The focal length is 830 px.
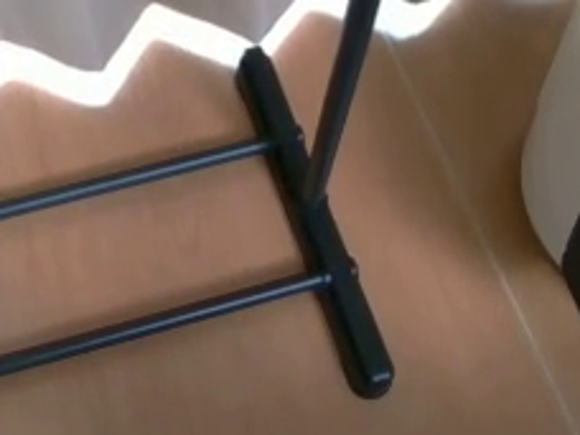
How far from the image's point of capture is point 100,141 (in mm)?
903

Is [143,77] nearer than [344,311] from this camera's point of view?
No

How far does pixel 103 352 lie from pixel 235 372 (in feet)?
0.425

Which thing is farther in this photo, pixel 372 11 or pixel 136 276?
pixel 136 276

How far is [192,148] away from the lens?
91.0 centimetres

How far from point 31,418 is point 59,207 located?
22.5cm

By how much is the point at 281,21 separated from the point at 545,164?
356 millimetres

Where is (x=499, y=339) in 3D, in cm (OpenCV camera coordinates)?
(20.6, 12.1, 84.4)

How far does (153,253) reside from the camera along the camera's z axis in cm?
84.5

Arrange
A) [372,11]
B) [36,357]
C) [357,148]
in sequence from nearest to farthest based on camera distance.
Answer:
1. [372,11]
2. [36,357]
3. [357,148]

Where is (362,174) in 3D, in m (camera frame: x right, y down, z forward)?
(0.077, -0.046, 0.921)

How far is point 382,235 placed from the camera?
88.6 centimetres

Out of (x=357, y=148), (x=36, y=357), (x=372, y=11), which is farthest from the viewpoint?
(x=357, y=148)

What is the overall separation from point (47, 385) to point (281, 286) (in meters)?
0.246

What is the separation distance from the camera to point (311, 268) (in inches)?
33.29

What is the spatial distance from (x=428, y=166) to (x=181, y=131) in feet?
0.890

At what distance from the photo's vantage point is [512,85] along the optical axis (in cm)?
100.3

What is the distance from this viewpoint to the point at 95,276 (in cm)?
82.7

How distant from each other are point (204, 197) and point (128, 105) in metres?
0.145

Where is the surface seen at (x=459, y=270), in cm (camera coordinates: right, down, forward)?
(17.2, 5.5, 87.6)

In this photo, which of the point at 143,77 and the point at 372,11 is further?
the point at 143,77

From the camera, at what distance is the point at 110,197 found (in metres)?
0.870

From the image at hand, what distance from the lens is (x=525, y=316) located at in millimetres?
860
